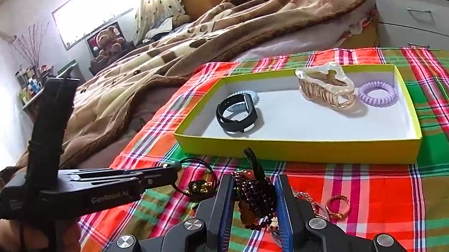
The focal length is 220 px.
The width of the black wristband at column 228, row 125 is 5 cm.
The black wristband at column 228, row 125 and the plaid cloth at column 420, row 202 differ in depth, and the closer of them is the plaid cloth.
Going straight from the plaid cloth at column 420, row 202 to the black wristband at column 228, row 125 covers 23 cm.
